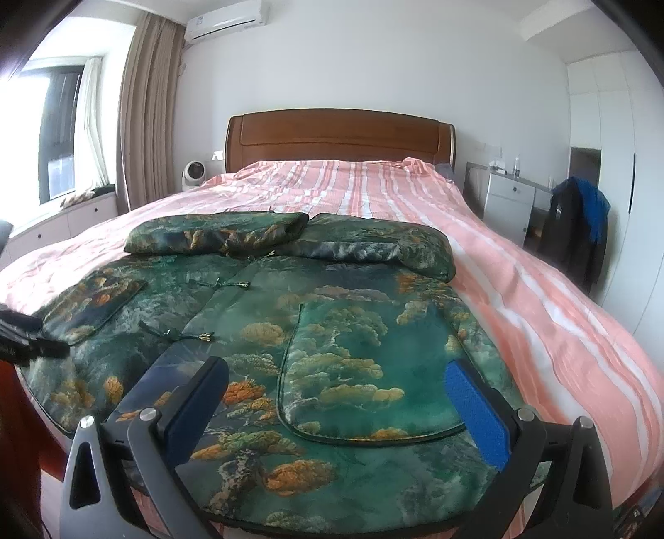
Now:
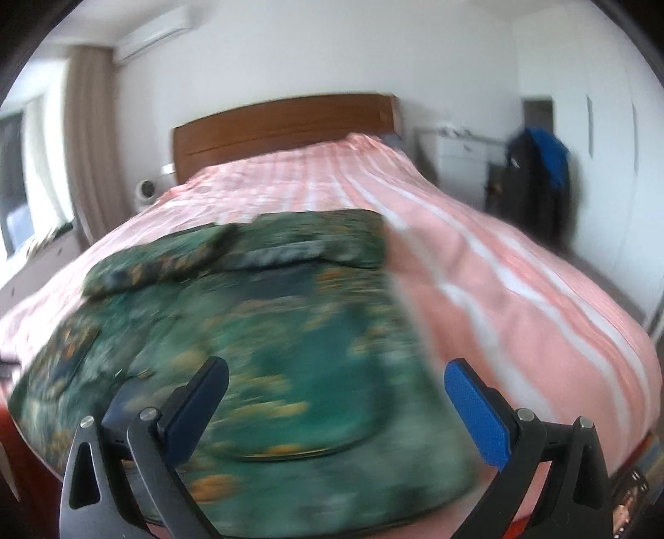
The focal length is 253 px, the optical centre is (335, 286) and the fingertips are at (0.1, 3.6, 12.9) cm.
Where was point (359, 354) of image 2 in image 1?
[454, 350]
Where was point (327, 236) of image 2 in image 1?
[403, 242]
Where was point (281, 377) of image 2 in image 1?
[374, 361]
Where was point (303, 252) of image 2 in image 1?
[380, 252]
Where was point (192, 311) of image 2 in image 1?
[262, 286]
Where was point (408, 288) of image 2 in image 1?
[474, 304]
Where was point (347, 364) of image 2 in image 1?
[443, 357]
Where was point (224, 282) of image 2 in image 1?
[295, 266]
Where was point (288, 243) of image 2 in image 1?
[362, 241]
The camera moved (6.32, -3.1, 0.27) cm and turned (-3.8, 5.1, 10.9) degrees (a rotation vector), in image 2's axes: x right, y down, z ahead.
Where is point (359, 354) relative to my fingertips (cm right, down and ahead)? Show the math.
In image 1: (454, 350)
Lens distortion: too large to triangulate
Depth by eye ≈ 19.3 cm
Right of the camera = (x − centre x) × depth ÷ focal length = (359 − 335) × 19.3 ÷ 253 = 1.8 cm
Down from the camera = (y − centre y) × depth ÷ focal length = (354 − 286) × 19.3 ÷ 253 = 5.2 cm
Offset = (right, down, depth) − fingertips = (1.8, 5.2, 19.3) − (0.1, 3.6, 12.9) = (1.7, 1.6, 6.4) cm
Would closing now pinch that exact spot? no
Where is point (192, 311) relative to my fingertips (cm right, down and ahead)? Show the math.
In image 1: (262, 286)
Lens distortion: too large to triangulate
Depth by eye ≈ 26.7 cm
Right of the camera ≈ -17.1 cm
Down from the camera ≈ 3.0 cm
Offset = (right, down, depth) − fingertips = (-17.1, 3.0, 26.7) − (0.1, 3.6, 12.9) = (-17.2, -0.6, 13.8) cm
Would closing now pinch that exact spot? no
